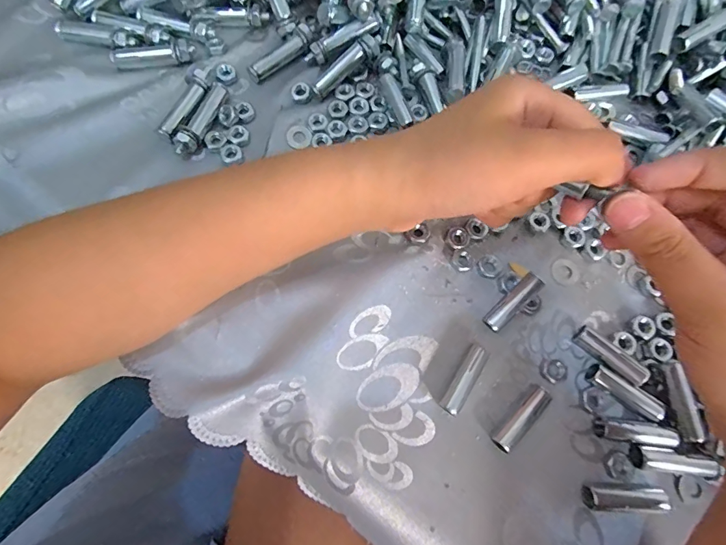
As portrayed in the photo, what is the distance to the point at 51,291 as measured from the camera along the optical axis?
7.06 inches

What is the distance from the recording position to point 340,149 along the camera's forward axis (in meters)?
0.181

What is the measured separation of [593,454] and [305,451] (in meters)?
0.154

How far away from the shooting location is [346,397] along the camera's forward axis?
225 millimetres

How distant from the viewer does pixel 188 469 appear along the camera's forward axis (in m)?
0.364

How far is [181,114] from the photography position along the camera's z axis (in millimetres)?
257

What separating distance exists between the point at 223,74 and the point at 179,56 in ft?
0.103

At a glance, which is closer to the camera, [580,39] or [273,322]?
[273,322]

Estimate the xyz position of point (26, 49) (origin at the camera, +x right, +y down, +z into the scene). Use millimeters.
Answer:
(-226, -150, 266)

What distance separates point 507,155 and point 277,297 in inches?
5.64

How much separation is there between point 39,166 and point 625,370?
366 millimetres

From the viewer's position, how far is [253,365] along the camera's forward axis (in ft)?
0.738

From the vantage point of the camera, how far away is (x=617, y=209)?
0.165m

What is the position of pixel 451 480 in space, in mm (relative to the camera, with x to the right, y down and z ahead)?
(45, 108, 220)

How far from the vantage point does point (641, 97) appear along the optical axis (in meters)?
0.290

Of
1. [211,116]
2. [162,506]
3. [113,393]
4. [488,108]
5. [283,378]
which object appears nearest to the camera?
[488,108]

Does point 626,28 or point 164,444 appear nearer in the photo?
point 626,28

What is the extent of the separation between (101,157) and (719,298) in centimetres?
31.9

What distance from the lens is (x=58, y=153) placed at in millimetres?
252

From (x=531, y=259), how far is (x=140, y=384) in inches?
18.87

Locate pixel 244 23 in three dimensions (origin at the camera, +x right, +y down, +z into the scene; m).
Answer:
(-0.084, -0.176, 0.287)

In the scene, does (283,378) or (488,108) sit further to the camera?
(283,378)

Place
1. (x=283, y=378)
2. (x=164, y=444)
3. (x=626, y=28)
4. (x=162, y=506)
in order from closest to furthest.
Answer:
(x=283, y=378) → (x=626, y=28) → (x=162, y=506) → (x=164, y=444)
